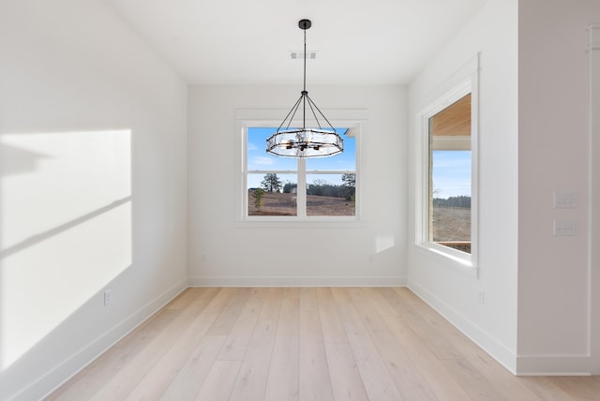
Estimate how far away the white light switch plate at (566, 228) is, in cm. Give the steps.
Edge pixels: (553, 228), (577, 228)
True span: about 16.6 cm
Apparent span = 577 - 553 = 24 px
Focal length: about 310 px
Depth = focal length * true span / apparent span = 310 * 16.6 / 24 = 214.4 cm
